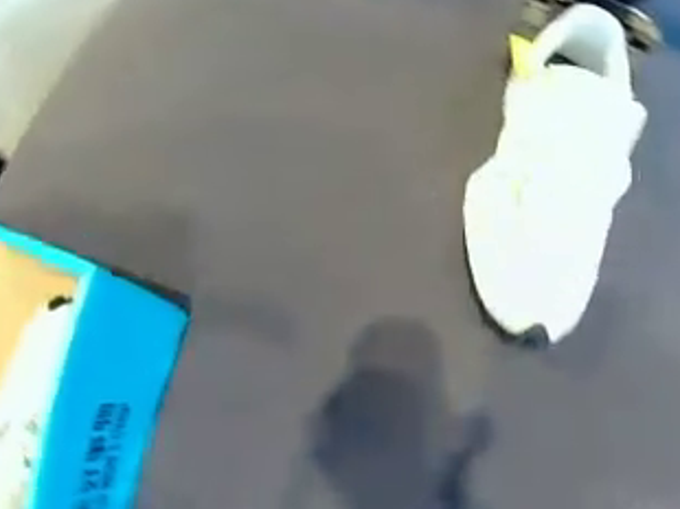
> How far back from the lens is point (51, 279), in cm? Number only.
39.4
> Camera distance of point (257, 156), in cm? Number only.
41.4
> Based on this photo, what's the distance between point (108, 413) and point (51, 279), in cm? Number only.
19.0
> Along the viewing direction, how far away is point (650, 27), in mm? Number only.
325
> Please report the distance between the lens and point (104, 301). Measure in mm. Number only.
252
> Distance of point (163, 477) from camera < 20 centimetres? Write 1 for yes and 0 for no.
0
